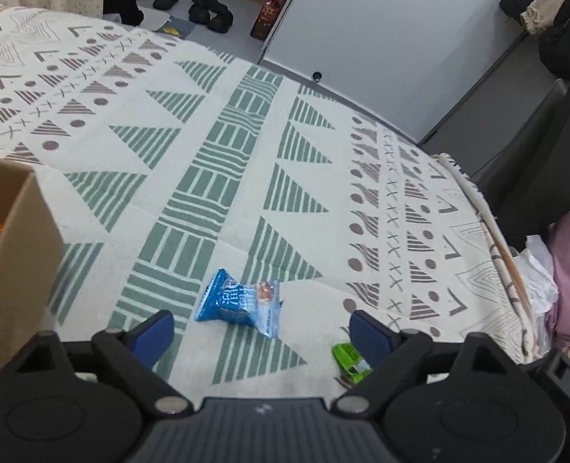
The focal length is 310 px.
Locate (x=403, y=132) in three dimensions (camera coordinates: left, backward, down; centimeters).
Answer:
(-62.9, -150.0, -52.1)

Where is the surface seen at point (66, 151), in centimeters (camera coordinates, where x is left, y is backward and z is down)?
(20.6, -23.4, -7.8)

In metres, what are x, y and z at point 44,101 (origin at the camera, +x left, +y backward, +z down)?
(0.275, -0.256, -0.155)

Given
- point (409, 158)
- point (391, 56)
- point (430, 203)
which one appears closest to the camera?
point (430, 203)

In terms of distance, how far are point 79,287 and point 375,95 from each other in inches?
59.21

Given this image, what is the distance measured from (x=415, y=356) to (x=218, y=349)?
162mm

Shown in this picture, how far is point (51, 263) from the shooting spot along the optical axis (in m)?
0.153

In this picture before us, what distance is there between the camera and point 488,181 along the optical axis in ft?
1.732

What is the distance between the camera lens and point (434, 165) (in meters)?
0.517

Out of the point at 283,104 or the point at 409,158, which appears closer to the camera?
the point at 283,104

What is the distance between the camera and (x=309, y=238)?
0.302m

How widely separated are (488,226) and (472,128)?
0.957m

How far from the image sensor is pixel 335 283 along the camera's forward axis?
0.939 feet

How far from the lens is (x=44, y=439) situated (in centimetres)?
3.6

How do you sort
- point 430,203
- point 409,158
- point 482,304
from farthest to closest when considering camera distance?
point 409,158 → point 430,203 → point 482,304

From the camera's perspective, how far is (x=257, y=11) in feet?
5.926

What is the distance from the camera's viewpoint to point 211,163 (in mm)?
304

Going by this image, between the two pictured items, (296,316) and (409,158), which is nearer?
(296,316)

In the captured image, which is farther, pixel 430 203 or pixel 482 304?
pixel 430 203

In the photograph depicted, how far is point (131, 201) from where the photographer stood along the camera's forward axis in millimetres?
241

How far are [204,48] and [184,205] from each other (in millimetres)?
313

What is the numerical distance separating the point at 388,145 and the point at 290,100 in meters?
0.175

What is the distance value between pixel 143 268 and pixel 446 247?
37.7 cm
